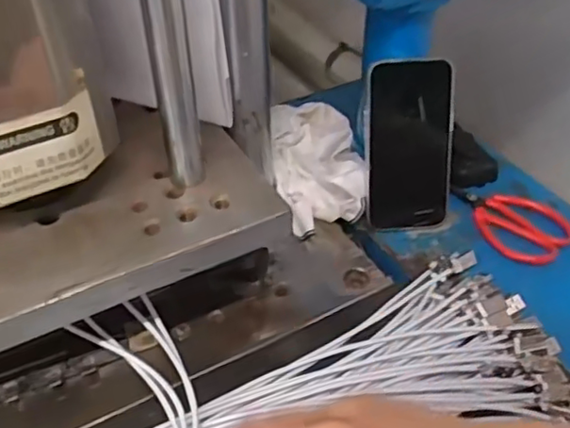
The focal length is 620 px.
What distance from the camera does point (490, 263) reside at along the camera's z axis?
1.761ft

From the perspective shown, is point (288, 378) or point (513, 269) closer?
point (288, 378)

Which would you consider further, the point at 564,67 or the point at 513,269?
the point at 564,67

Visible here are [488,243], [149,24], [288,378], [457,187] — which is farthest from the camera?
[457,187]

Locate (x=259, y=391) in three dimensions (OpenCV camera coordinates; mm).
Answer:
(-18, 125, 437)

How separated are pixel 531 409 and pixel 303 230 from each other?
0.23 m

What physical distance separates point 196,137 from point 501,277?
11.45 inches

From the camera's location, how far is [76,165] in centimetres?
37.3

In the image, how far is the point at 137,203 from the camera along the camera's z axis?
1.357ft

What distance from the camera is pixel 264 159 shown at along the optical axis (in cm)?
53.2

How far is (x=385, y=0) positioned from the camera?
468mm

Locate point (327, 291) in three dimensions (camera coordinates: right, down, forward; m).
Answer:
(0.035, 0.065, 0.518)

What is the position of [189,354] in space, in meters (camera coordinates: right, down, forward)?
(-0.074, 0.108, 0.477)

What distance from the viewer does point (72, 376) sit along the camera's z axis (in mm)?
445

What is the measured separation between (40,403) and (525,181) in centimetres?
48.0

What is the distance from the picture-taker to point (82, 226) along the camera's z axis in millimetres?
398

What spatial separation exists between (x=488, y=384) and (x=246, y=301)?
0.19m

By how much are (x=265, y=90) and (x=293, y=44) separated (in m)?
1.10

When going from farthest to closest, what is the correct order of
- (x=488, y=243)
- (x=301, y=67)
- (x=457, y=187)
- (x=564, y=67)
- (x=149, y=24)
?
1. (x=301, y=67)
2. (x=564, y=67)
3. (x=457, y=187)
4. (x=488, y=243)
5. (x=149, y=24)

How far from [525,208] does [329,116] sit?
0.21m

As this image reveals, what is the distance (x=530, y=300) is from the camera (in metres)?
0.51

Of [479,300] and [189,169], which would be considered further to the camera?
[479,300]

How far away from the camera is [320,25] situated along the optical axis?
4.782 feet
